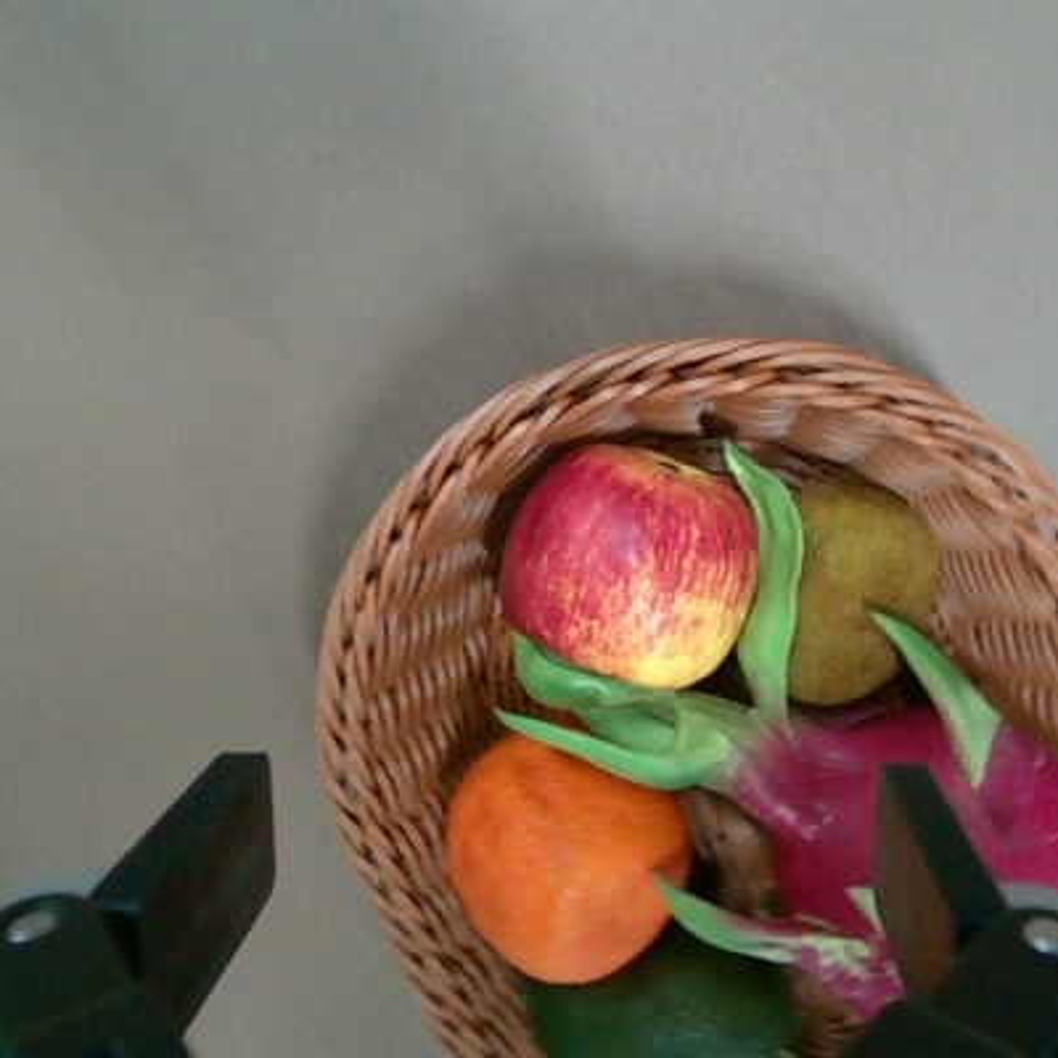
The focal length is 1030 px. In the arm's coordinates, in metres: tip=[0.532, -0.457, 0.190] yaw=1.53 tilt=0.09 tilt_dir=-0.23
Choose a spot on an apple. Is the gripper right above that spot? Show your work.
Apple: at (628, 548)
Spot straight below the gripper: (607, 601)
Offset right in the image ≈ 0.005 m
Offset up in the image ≈ 0.013 m
Image right, in the arm's axes = (cos(yaw), sin(yaw)) = (cos(1.53), sin(1.53)) = (0.041, 0.999)
Image up, in the arm's axes = (-sin(yaw), cos(yaw)) = (-0.999, 0.041)
Move = offset right × image right + offset up × image up = 0.005 × (0.041, 0.999) + 0.013 × (-0.999, 0.041) = (-0.013, 0.006) m
New position = tip + move = (0.532, -0.457) + (-0.013, 0.006) = (0.519, -0.451) m
Distance to move = √((-0.013)² + 0.006²) = 0.014 m
Lined up (within 0.02 m)? 0.014 < 0.02, so yes
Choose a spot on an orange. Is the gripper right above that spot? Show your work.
Orange: at (559, 845)
Spot straight below the gripper: (607, 601)
Offset right in the image ≈ -0.017 m
Offset up in the image ≈ -0.078 m
Image right, in the arm's axes = (cos(yaw), sin(yaw)) = (cos(1.53), sin(1.53)) = (0.041, 0.999)
Image up, in the arm's axes = (-sin(yaw), cos(yaw)) = (-0.999, 0.041)
Move = offset right × image right + offset up × image up = -0.017 × (0.041, 0.999) + (-0.078) × (-0.999, 0.041) = (0.077, -0.020) m
New position = tip + move = (0.532, -0.457) + (0.077, -0.020) = (0.609, -0.477) m
Distance to move = √(0.077² + (-0.020)²) = 0.080 m
Lined up (within 0.02 m)? 0.080 ≥ 0.02, so no
